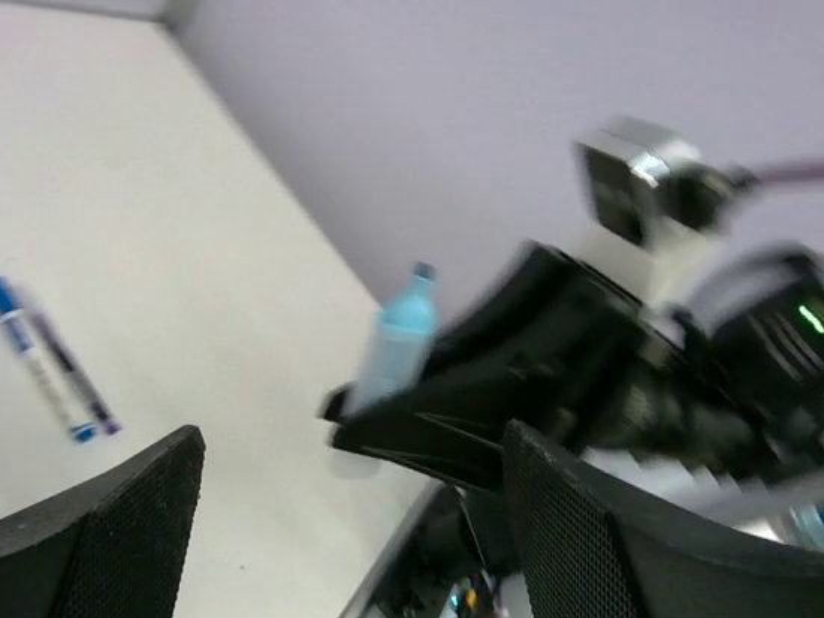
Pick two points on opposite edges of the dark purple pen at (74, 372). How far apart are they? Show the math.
Real size: about 13.0 cm
Edge pixels: (25, 298), (114, 433)
Size in the image = sqrt((114 - 25)^2 + (433 - 298)^2) = 162 px
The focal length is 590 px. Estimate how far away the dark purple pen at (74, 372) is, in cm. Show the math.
Depth = focal length * real size / size in the image = 590 * 13.0 / 162 = 47.3 cm
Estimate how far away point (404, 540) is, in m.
0.598
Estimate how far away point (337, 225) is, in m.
0.868
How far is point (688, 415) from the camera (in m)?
0.265
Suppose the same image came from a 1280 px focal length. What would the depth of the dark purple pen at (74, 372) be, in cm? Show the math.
Depth = focal length * real size / size in the image = 1280 * 13.0 / 162 = 102.7 cm
